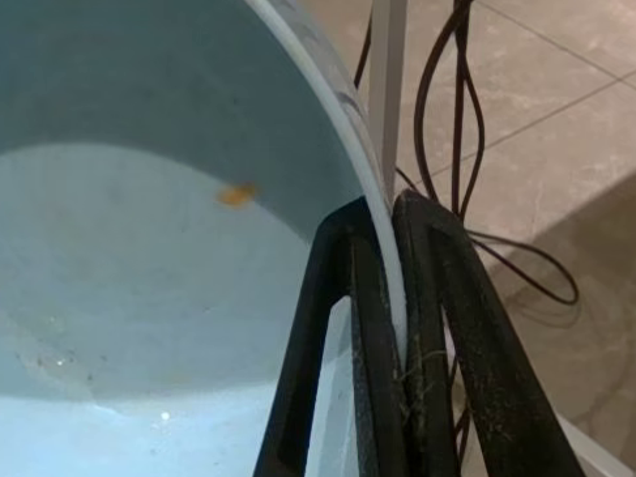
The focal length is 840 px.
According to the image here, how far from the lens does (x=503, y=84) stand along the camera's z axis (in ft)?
4.76

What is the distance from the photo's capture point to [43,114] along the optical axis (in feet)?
0.56

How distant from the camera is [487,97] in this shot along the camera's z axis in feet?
4.68

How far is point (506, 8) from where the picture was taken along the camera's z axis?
5.375ft

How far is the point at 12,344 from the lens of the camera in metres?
0.18

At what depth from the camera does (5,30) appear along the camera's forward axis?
160 millimetres

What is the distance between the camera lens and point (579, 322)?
3.474ft

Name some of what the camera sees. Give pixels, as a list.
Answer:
- tiny orange scrap [235,195]

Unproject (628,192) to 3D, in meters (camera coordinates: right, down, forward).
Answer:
(0.459, -0.066, 1.239)

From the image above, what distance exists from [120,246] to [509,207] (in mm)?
1090

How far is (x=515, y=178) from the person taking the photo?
1.27 meters

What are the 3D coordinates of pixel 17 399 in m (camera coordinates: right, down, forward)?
(-0.065, 0.035, 0.180)

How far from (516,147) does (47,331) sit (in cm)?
120.7

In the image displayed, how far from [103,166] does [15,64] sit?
0.03 metres

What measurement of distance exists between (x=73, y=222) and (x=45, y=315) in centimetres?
2.3
